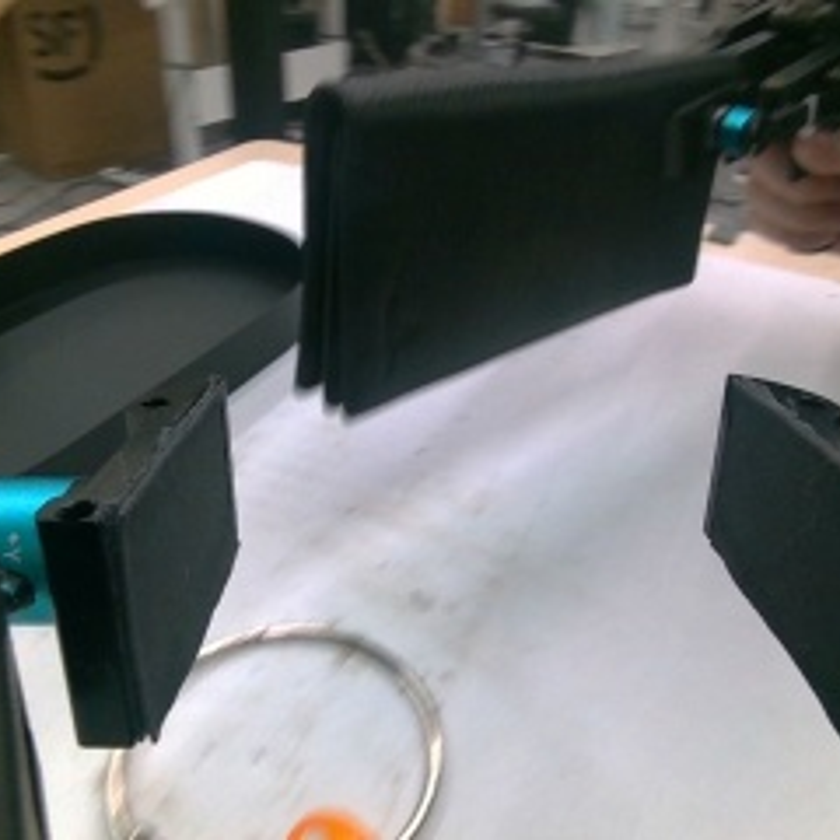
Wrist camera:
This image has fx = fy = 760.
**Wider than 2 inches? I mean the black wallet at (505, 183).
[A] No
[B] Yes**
[B] Yes

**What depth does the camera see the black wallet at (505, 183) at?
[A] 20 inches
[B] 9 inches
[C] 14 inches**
[B] 9 inches

